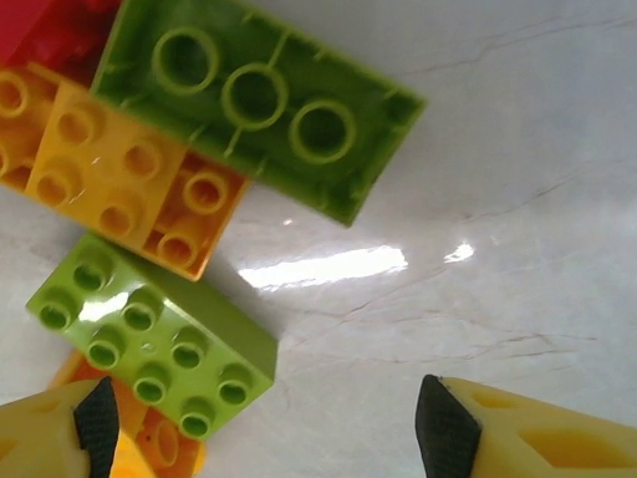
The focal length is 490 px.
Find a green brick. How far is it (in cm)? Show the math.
Location: (202, 65)
Edges: (117, 18), (385, 166)
Size in pixels = sqrt((385 - 117)**2 + (166 - 18)**2) = 306 px
True size ~ 6.2 cm
Depth = focal length * true size / size in pixels = 490 * 6.2 / 306 = 9.9 cm
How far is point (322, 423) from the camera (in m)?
0.16
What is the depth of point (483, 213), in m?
0.13
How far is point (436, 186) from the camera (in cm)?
12.6
